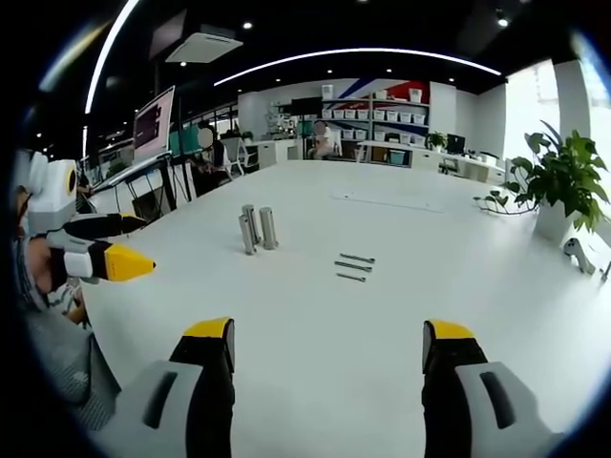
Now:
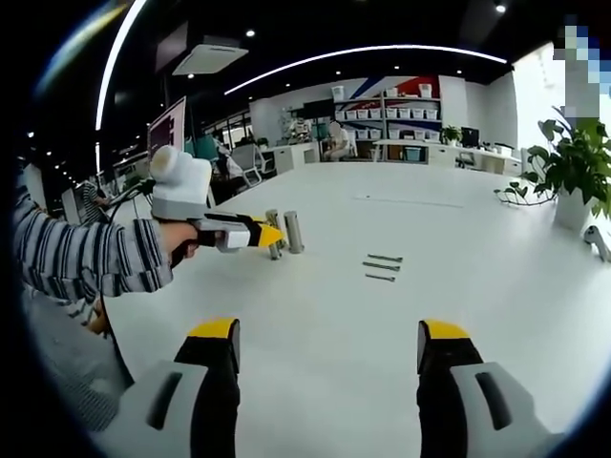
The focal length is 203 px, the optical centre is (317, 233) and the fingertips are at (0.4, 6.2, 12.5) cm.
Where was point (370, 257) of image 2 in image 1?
[343, 256]
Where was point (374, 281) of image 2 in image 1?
[345, 281]
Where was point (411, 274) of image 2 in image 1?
[383, 275]
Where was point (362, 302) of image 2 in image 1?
[332, 302]
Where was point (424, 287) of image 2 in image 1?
[395, 289]
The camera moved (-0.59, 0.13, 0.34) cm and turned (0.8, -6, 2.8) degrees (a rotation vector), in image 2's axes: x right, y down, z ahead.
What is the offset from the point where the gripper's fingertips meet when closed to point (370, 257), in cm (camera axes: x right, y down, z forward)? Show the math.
In image 1: (343, 256)
Lens distortion: small
Without the rotation = (343, 256) rotated by (-0.8, 6, -2.8) degrees = (366, 258)
Disparity in x = 366 - 370 = -4 px, too small to triangulate
Estimated depth ≈ 28.5 cm
Right of the camera ≈ 7.7 cm
Down from the camera ≈ 3.4 cm
From the fingertips = (right, down, depth) - fingertips = (7.7, 3.4, 28.5) - (0.4, 6.2, 12.5) = (7.3, -2.8, 16.0) cm
Between the fingers? no
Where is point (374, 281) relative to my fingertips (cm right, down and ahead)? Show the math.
In image 1: (345, 281)
Lens distortion: small
Without the rotation = (345, 281) rotated by (-0.8, 6, -2.8) degrees = (370, 283)
Disparity in x = 370 - 374 = -4 px, too small to triangulate
Estimated depth ≈ 23.9 cm
Right of the camera ≈ 7.1 cm
Down from the camera ≈ 5.9 cm
From the fingertips = (right, down, depth) - fingertips = (7.1, 5.9, 23.9) - (0.4, 6.2, 12.5) = (6.7, -0.3, 11.4) cm
Between the fingers? no
